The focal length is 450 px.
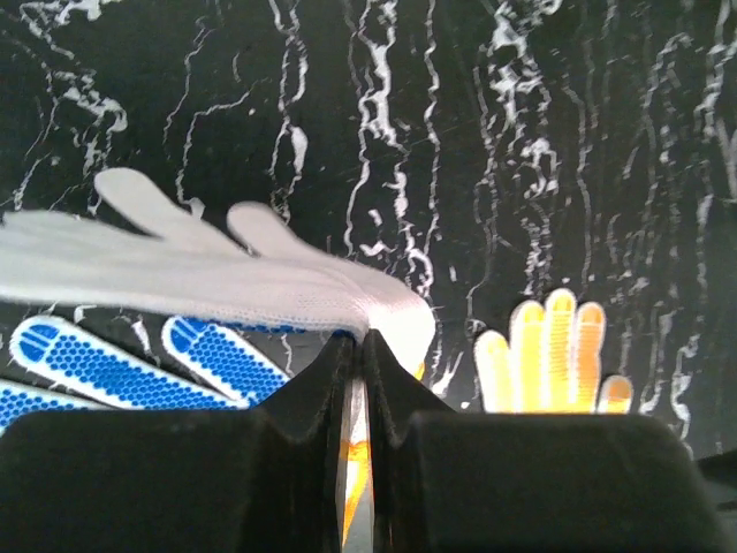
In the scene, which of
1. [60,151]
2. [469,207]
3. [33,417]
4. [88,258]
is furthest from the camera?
[469,207]

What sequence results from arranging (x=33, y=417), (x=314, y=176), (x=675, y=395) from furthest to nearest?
(x=675, y=395) → (x=314, y=176) → (x=33, y=417)

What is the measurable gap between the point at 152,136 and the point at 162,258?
89 mm

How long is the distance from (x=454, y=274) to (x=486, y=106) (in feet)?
0.395

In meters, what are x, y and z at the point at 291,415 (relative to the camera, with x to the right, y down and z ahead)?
(-0.012, 0.023, 0.077)

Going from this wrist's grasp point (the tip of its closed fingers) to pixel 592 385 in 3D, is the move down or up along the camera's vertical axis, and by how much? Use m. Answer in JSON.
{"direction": "down", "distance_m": 0.065}

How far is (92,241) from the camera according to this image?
0.622ft

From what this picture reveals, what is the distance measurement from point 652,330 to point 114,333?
41.4cm

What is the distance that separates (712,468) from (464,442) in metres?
0.354

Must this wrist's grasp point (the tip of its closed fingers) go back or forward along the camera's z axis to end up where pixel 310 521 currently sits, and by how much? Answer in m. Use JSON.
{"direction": "back", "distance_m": 0.089}

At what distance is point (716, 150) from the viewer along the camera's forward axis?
0.403 m

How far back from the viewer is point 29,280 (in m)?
0.226

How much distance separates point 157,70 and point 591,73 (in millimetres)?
312

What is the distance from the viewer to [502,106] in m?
0.321

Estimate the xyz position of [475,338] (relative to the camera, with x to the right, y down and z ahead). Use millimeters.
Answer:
(83, 41, 324)

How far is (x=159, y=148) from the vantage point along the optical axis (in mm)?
246

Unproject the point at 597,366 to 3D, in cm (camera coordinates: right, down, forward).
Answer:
(19.2, 7.0, 36.2)

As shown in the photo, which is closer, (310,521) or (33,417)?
(33,417)

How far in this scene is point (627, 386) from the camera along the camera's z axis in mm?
379

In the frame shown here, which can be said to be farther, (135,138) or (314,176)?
(314,176)

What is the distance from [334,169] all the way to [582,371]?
0.817 ft

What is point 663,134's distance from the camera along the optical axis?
0.378m

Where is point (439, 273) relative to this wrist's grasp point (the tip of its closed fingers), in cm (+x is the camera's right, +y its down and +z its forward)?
(5.5, -2.3, 16.2)

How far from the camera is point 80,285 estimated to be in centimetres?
20.3

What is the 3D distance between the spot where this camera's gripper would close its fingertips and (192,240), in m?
0.097

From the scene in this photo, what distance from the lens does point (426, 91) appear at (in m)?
0.299

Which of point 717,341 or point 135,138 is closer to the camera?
point 135,138
